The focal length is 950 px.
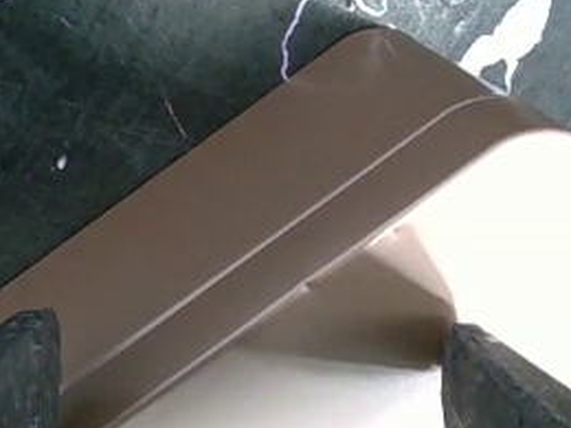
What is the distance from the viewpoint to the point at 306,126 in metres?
0.177

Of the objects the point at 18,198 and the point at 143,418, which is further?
the point at 18,198

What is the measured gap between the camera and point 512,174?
14.4cm

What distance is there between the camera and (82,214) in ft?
0.637

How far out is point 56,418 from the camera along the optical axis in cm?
14.4

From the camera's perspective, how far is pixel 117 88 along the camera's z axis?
0.186 m

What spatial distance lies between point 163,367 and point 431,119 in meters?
0.058

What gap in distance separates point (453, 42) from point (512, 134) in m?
0.066

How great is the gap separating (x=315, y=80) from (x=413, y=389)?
67 mm

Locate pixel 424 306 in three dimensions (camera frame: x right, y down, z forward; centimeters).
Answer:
(2.2, 1.4, 14.9)

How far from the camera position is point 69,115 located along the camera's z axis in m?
0.185

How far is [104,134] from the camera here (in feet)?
0.620

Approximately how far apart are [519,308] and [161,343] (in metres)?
0.058

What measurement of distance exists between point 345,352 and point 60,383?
0.047 metres

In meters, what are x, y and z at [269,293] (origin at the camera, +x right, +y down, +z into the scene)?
(-0.003, 0.012, 0.144)

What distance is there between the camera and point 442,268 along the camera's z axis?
0.482ft

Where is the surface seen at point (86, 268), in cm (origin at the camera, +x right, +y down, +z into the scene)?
(-3.8, 1.1, 18.2)

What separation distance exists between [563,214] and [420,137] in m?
0.025

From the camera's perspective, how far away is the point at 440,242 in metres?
0.145
